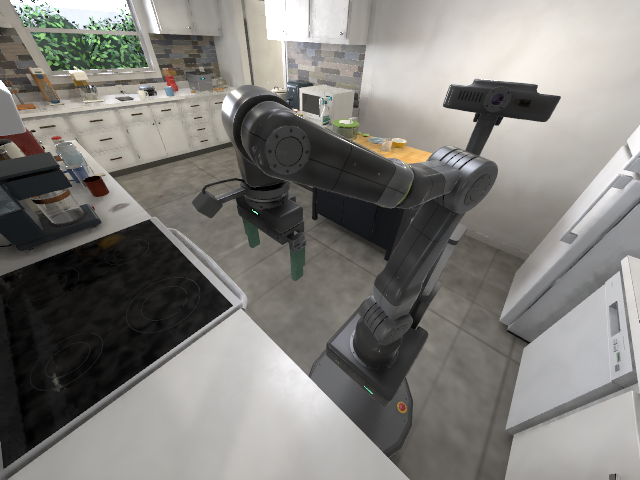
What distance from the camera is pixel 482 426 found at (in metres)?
1.35

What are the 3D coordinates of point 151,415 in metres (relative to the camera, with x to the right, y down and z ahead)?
(-0.416, 0.434, 0.590)

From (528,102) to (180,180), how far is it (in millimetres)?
3884

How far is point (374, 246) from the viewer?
249.2 centimetres

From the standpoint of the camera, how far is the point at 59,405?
590 mm

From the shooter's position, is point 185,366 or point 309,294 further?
point 309,294

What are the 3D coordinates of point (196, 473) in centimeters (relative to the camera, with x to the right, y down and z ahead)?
(-26.7, 50.4, 51.5)

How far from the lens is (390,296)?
22.96 inches

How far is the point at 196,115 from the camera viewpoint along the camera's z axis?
12.343 feet

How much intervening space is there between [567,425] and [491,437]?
0.55 metres

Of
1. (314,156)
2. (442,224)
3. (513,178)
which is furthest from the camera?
(513,178)

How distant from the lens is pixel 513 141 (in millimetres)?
2059

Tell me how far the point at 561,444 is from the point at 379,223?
64.21 inches

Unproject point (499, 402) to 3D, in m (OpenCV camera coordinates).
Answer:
(1.086, 0.983, 1.443)

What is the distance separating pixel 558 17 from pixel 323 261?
7.954 feet

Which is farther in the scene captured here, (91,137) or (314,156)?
(91,137)

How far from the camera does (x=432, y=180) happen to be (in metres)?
0.37

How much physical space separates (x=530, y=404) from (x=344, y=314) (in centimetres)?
111.6

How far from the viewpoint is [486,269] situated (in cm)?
229.7

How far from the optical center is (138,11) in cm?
322.2

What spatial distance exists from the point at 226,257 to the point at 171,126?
263.2 centimetres

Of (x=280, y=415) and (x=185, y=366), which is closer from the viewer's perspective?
(x=280, y=415)

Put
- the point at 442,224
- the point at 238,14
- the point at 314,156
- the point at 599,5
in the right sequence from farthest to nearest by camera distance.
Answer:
1. the point at 238,14
2. the point at 599,5
3. the point at 442,224
4. the point at 314,156
